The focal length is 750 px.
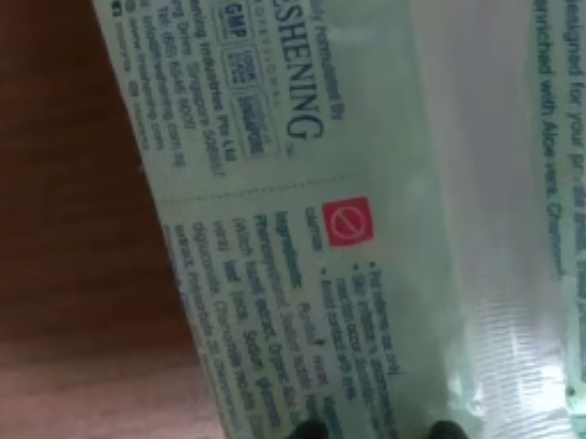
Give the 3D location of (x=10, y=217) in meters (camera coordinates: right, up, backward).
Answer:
(-0.038, 0.000, -0.105)

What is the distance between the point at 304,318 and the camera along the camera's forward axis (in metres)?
0.092

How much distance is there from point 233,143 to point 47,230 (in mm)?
34

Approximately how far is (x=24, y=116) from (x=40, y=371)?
1.43 inches

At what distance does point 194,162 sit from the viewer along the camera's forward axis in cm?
8.9

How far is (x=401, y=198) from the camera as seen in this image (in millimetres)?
86

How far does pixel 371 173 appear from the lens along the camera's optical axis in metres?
0.085

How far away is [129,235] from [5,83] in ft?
0.083

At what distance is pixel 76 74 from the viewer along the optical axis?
3.94 inches

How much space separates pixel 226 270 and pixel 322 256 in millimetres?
12

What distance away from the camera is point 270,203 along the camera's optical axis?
8.8 centimetres

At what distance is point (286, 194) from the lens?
87mm

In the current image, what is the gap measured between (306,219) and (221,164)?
0.038 ft

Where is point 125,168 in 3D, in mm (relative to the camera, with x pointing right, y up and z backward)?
(-22, 7, -103)

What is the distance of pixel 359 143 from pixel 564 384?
4.1cm

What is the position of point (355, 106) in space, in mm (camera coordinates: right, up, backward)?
(7, 13, -83)

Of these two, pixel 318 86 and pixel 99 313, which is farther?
pixel 99 313

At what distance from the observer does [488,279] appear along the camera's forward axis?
88 millimetres

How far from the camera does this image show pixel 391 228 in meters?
0.087

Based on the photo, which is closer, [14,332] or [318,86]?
[318,86]

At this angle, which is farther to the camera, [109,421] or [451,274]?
[109,421]
